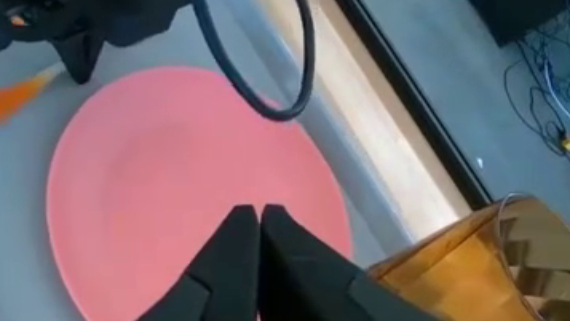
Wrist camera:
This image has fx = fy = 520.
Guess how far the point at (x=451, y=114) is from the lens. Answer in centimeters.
234.8cm
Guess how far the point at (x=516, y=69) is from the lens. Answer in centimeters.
287.4cm
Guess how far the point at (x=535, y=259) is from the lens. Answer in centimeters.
35.7cm
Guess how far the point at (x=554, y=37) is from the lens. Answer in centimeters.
310.9cm
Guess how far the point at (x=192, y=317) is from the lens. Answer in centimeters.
6.1cm
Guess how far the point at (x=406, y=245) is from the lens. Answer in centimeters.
50.3cm
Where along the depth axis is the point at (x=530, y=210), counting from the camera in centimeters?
35.6cm
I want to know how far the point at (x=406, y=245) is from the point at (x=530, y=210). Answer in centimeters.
16.1cm
